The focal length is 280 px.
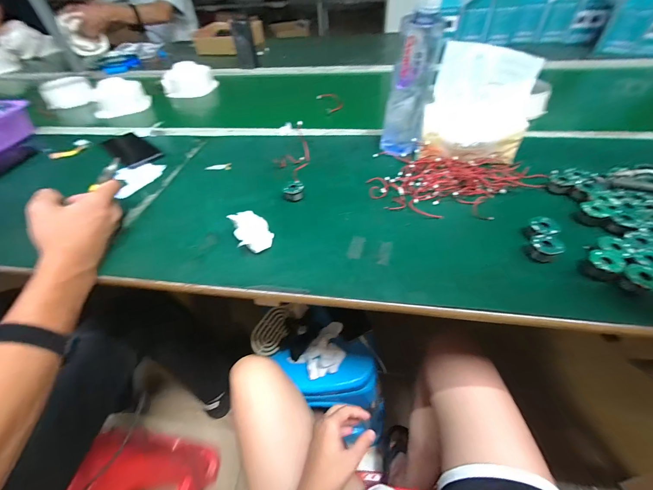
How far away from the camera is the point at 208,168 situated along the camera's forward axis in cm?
54.2

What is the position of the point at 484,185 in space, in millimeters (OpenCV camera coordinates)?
(254, -96, 451)

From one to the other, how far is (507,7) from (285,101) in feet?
2.653

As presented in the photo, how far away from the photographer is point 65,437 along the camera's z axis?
1.450 feet

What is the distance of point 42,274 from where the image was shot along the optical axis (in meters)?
0.311

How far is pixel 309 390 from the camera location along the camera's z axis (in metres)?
0.566

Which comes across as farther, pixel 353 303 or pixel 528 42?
pixel 528 42

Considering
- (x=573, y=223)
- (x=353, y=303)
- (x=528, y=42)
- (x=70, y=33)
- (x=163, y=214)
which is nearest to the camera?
(x=353, y=303)

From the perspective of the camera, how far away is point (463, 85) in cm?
46.8

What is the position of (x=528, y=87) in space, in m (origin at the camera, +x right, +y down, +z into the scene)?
(0.323, -0.252, 0.448)

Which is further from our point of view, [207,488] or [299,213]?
[207,488]

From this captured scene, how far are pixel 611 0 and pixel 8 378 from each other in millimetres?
1600

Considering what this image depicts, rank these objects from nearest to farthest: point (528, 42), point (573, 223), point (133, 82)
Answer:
1. point (573, 223)
2. point (133, 82)
3. point (528, 42)

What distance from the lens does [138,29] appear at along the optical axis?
1.354 metres

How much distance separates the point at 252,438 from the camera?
38.0 centimetres

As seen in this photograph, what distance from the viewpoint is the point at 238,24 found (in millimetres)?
921

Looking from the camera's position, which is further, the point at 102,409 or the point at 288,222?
the point at 102,409

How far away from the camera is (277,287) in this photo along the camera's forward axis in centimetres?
34.5

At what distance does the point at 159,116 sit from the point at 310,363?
0.862 meters

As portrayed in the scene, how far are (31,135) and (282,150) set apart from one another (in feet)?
2.149

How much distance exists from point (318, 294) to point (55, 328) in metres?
0.278

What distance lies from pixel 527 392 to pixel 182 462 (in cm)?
106.9

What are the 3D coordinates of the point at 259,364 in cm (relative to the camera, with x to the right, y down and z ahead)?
(-10.7, 19.2, 45.2)
